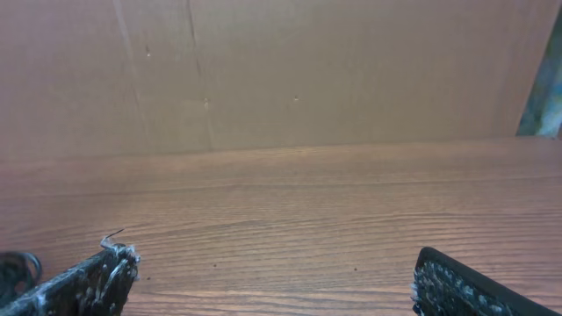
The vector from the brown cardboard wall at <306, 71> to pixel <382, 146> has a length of 8.8 inches.
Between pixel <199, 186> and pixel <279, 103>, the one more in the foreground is pixel <199, 186>.
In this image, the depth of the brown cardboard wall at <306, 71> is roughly 22.3 inches.
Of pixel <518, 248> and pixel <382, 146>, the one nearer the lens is pixel <518, 248>.
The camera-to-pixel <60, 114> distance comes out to 24.7 inches.
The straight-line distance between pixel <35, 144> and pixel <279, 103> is 22.9 inches.
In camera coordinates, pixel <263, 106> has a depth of 23.6 inches.
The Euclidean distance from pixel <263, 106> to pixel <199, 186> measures 8.4 inches.
